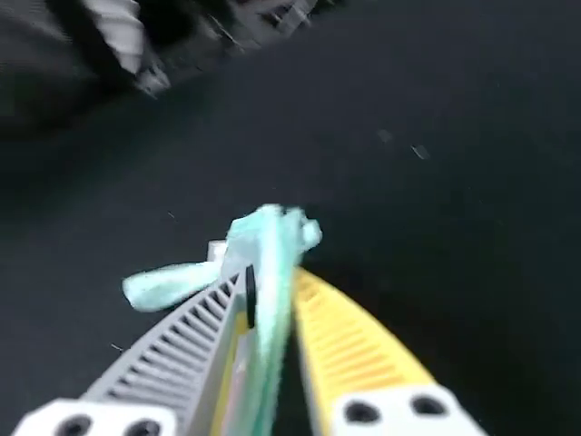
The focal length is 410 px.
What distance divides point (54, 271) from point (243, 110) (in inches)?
9.05

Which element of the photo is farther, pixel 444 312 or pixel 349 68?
pixel 349 68

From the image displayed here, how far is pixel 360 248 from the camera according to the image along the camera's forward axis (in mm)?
305

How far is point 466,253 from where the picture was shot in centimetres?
28.0

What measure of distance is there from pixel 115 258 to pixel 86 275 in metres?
0.029

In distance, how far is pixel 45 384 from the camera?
319 mm

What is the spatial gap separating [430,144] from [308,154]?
0.104 m

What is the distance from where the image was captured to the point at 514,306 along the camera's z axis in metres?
0.253

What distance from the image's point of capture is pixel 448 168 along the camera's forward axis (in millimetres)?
323

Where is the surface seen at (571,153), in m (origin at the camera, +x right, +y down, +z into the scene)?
(0.206, -0.043, 0.299)

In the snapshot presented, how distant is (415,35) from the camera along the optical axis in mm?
416

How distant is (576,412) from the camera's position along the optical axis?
215 mm

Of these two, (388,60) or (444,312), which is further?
(388,60)

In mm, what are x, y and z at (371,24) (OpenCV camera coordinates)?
(89, -202, 441)

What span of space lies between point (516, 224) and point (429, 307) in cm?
8.4

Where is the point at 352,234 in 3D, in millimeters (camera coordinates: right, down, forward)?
(49, 17, 313)

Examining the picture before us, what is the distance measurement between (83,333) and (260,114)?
24.7 cm

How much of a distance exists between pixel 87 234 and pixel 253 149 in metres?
0.171

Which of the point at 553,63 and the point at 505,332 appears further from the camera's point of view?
the point at 553,63

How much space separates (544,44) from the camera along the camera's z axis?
14.39 inches

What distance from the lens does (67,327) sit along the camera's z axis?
0.336m
